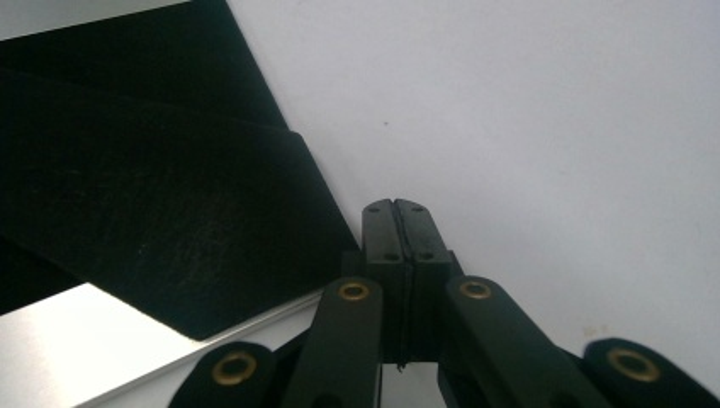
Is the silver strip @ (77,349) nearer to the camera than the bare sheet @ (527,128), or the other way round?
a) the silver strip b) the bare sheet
a) the silver strip

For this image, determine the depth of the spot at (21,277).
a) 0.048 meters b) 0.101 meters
b) 0.101 meters

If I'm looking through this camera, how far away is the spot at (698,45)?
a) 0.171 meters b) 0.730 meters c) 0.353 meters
a) 0.171 meters

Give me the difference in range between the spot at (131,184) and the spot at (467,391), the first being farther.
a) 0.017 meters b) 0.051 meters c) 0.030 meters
b) 0.051 meters

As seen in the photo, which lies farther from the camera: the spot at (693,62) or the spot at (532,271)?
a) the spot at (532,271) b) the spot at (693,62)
b) the spot at (693,62)

